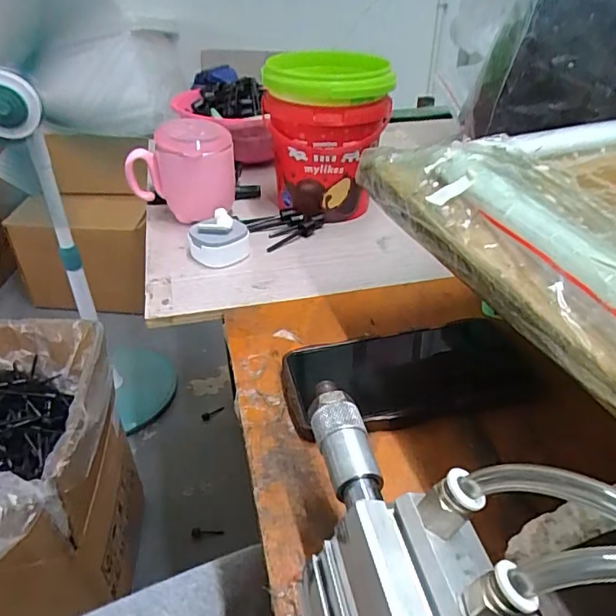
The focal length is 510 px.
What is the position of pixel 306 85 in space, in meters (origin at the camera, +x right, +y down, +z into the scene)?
(-0.001, -0.211, 0.484)

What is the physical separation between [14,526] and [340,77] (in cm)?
58.8

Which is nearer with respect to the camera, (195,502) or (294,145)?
(294,145)

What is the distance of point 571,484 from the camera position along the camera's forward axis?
149 mm

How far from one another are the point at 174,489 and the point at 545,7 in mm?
1066

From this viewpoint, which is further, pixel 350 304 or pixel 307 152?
pixel 307 152

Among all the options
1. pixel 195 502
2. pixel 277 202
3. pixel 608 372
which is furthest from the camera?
pixel 195 502

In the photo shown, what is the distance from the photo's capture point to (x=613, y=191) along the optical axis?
291mm

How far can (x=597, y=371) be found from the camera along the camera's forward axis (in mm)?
177

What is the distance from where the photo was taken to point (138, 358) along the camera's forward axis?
55.82 inches

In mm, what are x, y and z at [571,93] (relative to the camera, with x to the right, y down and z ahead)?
(205, -167, 396)

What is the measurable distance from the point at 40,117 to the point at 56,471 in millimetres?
598

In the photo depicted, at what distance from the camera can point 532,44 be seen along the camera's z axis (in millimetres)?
390

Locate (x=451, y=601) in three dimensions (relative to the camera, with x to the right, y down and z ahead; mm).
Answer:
(42, 87, 151)

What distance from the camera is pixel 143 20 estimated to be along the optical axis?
175.6 centimetres

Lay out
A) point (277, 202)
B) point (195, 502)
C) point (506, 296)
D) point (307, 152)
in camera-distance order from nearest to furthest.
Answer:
point (506, 296) → point (307, 152) → point (277, 202) → point (195, 502)

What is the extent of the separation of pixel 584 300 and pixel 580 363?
0.088 ft

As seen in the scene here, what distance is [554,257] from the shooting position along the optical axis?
216 mm

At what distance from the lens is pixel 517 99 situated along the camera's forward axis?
1.415 feet

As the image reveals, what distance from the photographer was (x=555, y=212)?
0.817 ft

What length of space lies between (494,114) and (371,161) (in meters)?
0.159

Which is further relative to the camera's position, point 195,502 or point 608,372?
point 195,502

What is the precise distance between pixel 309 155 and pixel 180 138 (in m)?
0.129
